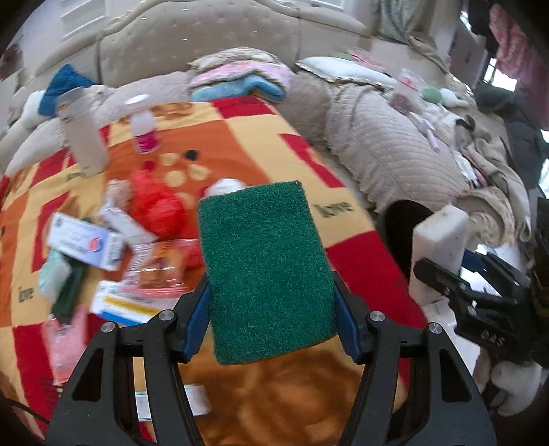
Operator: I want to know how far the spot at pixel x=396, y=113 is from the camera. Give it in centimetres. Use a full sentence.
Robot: The photo places the spot at pixel x=396, y=113 at a depth of 85.5 centimeters.
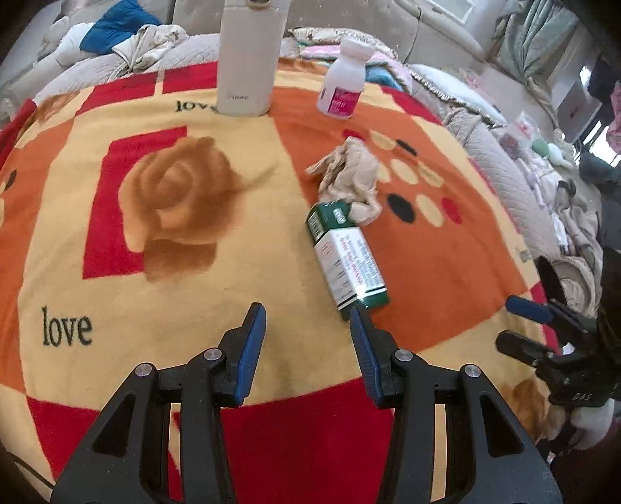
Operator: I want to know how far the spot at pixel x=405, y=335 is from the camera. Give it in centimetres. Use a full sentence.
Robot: The photo places the spot at pixel x=405, y=335 at a depth of 14.8 centimeters.
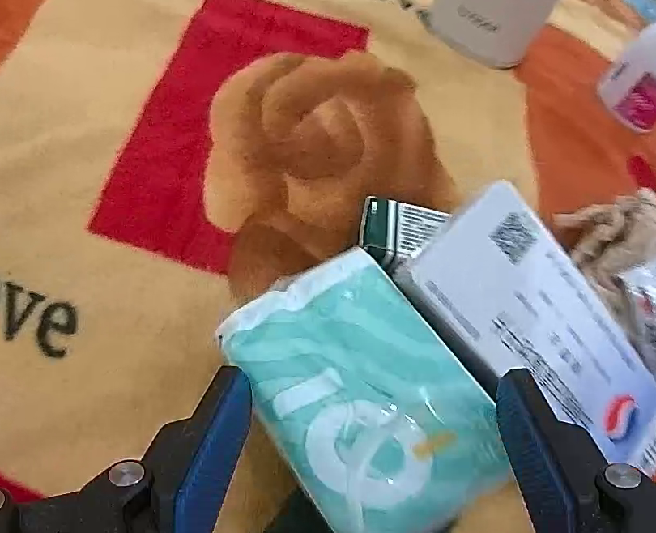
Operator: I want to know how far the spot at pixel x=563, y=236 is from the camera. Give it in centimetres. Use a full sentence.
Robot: The photo places the spot at pixel x=563, y=236 at a depth of 19.9 centimeters.
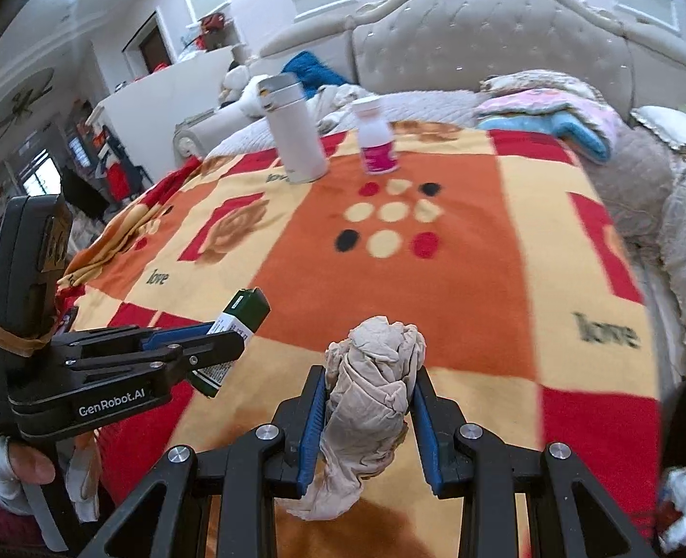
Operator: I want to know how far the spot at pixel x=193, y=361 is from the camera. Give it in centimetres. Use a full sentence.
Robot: The photo places the spot at pixel x=193, y=361 at a depth of 14.7 centimeters.
